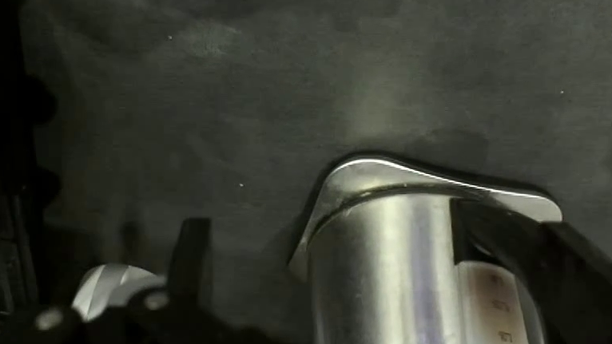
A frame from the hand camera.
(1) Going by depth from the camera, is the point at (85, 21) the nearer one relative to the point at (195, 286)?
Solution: no
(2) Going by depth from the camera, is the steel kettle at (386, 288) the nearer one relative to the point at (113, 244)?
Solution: yes
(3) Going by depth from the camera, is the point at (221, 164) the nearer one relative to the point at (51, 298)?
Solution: yes
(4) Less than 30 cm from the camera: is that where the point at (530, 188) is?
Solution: no
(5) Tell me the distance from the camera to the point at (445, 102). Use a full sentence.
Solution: The point at (445, 102) appears at a camera distance of 35.4 cm.
